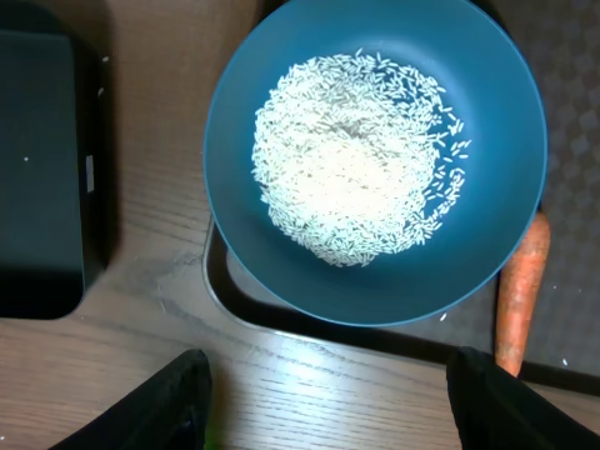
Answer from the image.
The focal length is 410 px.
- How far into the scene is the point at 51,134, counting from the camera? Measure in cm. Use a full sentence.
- In this image, the depth of the point at 51,134 is roughly 27.8 cm.
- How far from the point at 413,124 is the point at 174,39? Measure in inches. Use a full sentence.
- Taking depth into account, the point at 174,39 and the point at 413,124 are 6.5 in apart.
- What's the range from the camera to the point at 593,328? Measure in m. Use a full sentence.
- In this image, the depth of the point at 593,328 is roughly 0.307 m.
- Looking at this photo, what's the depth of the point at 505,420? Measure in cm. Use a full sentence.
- From where the picture was taken, the point at 505,420 is about 6.5 cm away.
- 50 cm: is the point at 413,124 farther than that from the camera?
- nope
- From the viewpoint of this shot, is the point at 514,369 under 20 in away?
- yep
